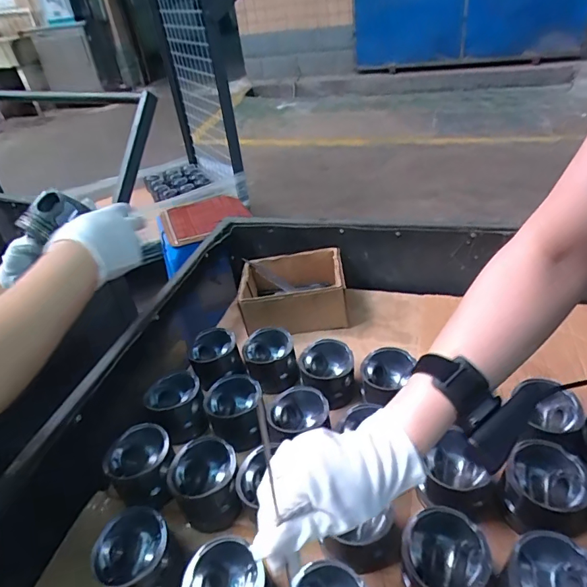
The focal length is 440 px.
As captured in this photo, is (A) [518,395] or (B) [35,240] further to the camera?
(B) [35,240]

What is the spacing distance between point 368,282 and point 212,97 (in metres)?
1.706

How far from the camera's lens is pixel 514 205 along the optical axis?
6.920ft

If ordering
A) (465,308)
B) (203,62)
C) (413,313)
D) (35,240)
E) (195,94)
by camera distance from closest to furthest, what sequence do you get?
1. (465,308)
2. (35,240)
3. (413,313)
4. (203,62)
5. (195,94)

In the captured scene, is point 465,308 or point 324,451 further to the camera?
point 465,308

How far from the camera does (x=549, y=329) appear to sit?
381 millimetres

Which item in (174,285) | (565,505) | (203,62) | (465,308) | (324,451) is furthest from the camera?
(203,62)

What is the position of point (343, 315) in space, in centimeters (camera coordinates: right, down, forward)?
(9.1, 4.0, 80.8)

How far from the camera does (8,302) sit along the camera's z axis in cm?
42.3

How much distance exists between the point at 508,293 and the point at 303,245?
0.554m

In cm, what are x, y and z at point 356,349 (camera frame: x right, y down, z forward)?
(11.3, 10.1, 79.4)

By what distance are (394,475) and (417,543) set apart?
17.4cm

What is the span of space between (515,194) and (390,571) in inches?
81.60

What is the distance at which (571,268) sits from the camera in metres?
0.365

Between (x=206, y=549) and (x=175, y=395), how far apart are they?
264mm

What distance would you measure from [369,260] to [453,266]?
15.8cm

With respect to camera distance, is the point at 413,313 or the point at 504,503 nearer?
the point at 504,503

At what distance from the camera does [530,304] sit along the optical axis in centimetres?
37.1

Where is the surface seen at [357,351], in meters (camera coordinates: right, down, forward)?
(0.116, 0.104, 0.794)

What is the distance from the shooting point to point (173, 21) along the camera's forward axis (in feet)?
5.189

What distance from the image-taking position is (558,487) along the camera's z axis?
50.1cm

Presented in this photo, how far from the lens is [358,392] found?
2.260 feet

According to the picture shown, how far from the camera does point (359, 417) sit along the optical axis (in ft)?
1.929
